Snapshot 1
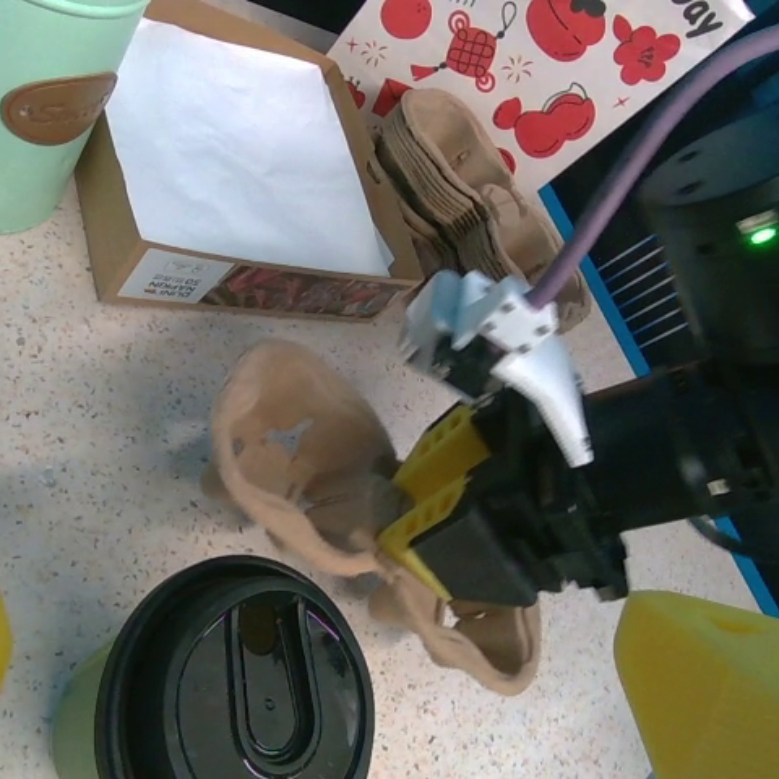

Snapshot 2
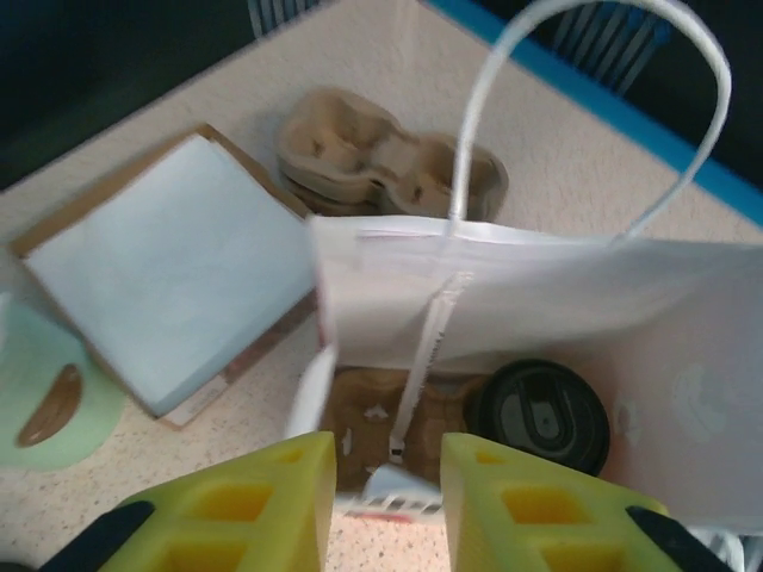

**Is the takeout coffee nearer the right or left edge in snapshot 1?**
Left.

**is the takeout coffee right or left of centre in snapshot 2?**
Right.

